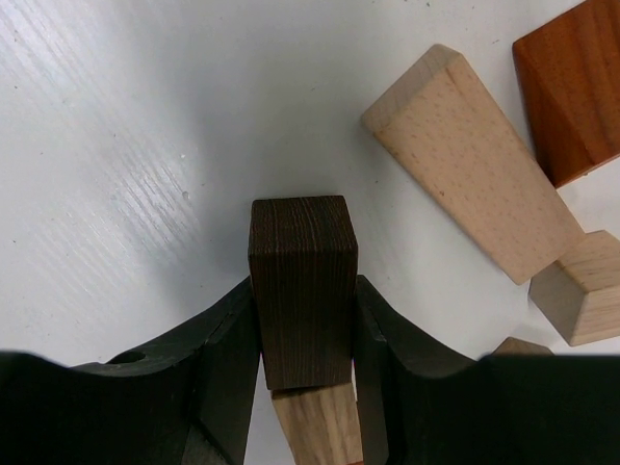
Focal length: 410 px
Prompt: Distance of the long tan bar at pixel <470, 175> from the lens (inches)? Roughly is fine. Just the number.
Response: 5

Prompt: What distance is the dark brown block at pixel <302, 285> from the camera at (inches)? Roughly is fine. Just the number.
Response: 4

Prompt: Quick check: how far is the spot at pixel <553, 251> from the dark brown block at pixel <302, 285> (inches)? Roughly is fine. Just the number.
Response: 4

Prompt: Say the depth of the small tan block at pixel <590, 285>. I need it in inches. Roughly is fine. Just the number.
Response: 5

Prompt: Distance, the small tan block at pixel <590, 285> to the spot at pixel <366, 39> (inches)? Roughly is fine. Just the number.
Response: 4

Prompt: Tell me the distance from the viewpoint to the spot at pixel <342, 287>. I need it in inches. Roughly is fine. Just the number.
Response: 5

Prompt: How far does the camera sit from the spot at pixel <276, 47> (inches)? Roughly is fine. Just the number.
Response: 4

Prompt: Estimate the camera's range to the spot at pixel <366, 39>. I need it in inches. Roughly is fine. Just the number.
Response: 4

